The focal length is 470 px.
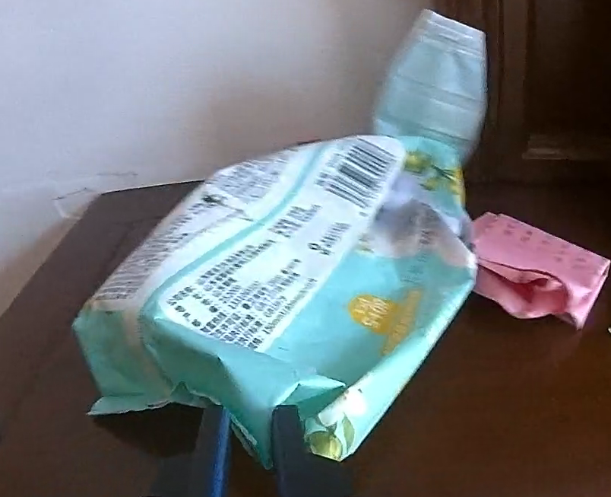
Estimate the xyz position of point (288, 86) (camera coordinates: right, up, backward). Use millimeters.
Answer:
(-11, 122, -337)

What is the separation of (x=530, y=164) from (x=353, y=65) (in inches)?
5.91

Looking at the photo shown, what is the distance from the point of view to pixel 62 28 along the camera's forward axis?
310 mm

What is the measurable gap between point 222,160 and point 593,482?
13.15 inches

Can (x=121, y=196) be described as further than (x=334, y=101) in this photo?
Yes

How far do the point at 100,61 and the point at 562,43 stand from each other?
0.352 metres

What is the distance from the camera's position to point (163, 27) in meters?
0.313

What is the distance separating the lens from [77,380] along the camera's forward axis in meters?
0.205

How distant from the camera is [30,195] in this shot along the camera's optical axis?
0.396 m

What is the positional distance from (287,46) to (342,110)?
0.064 metres

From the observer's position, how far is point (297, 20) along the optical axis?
31.0 centimetres

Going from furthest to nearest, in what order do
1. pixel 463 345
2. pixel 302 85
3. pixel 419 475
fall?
pixel 302 85 → pixel 463 345 → pixel 419 475

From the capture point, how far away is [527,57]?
29.0 centimetres

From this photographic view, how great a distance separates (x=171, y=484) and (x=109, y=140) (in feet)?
1.133

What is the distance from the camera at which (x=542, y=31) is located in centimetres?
27.8

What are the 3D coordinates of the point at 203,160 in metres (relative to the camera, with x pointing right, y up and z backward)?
(-0.083, 0.073, -0.374)

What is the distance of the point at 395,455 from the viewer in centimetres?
15.8

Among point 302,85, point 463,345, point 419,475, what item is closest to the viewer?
point 419,475

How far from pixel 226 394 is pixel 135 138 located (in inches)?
11.43

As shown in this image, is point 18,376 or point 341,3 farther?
point 341,3

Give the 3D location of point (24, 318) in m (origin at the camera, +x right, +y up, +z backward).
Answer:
(-0.179, -0.042, -0.257)

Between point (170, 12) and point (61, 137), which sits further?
point (61, 137)

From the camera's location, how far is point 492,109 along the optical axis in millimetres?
311
